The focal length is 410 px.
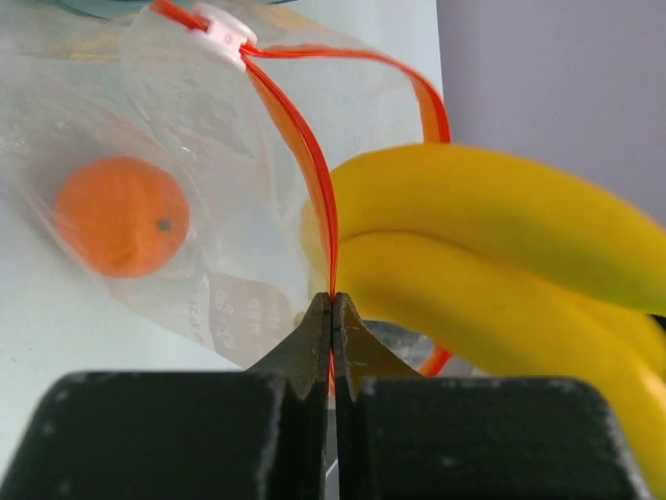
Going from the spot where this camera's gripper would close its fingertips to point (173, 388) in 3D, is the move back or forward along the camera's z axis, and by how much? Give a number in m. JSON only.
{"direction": "back", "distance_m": 0.115}

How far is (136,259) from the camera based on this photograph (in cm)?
29.7

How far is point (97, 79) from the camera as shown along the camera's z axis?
28.0 cm

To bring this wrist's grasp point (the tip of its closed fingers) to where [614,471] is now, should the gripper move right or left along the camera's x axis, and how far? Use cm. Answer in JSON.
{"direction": "right", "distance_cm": 2.2}

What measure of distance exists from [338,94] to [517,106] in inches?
17.24

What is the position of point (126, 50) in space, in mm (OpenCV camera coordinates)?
(-151, -145, 289)

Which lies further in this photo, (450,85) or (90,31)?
(450,85)

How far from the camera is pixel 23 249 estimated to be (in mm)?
246

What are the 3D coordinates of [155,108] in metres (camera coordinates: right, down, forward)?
(-0.137, -0.109, 0.306)

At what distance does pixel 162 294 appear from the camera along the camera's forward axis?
32.3cm

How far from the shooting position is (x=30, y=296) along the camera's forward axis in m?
0.252

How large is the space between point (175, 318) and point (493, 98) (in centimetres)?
71.6

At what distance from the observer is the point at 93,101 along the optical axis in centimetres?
27.8

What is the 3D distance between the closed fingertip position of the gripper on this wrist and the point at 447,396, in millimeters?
116

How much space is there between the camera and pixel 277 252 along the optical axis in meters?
0.381

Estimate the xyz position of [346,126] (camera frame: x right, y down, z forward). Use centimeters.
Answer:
(1.2, -16.0, 51.2)

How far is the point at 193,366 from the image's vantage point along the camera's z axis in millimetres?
356

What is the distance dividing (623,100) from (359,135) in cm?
48.5

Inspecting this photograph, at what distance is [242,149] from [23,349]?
0.213m

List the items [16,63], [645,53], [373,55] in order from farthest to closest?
[645,53], [373,55], [16,63]

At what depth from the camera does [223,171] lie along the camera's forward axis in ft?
1.143

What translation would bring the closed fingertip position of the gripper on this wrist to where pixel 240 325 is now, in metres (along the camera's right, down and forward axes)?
(-0.084, 0.047, 0.216)

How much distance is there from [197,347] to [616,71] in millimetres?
764

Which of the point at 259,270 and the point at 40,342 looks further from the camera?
the point at 259,270

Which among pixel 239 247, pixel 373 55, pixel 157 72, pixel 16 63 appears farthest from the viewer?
pixel 373 55

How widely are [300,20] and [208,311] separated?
31.8cm

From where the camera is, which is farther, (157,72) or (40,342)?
(157,72)
